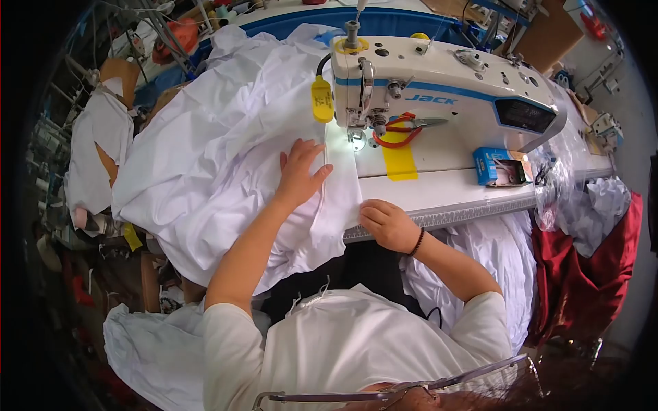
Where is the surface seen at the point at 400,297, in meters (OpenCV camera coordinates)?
(0.160, 0.268, 0.546)

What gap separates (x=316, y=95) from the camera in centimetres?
24.9

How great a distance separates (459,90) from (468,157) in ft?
0.80

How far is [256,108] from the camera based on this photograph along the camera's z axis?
1.478 ft

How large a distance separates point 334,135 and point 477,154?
0.32m

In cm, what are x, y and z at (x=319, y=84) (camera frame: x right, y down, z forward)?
(-3.3, -15.9, 24.9)

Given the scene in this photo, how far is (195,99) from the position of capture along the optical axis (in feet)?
1.50

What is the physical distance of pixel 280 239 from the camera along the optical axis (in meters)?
0.38

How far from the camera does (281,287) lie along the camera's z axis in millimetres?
552

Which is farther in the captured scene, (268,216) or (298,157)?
(298,157)

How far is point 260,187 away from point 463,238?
0.57m

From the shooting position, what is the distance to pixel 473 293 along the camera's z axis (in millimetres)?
299

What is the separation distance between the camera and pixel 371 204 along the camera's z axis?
0.36 metres

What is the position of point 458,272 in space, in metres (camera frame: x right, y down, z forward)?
(0.197, 0.119, 0.310)

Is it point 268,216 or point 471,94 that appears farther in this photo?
point 268,216

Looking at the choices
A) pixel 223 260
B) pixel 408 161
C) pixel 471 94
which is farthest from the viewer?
pixel 408 161

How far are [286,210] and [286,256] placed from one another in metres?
0.12

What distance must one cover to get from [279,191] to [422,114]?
13.92 inches

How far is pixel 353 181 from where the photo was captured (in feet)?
1.31

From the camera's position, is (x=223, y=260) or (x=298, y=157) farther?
(x=298, y=157)

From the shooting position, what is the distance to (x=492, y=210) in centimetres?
40.0

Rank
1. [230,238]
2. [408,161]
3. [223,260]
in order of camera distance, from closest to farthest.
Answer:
1. [223,260]
2. [230,238]
3. [408,161]

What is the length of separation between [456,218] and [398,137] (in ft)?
0.70
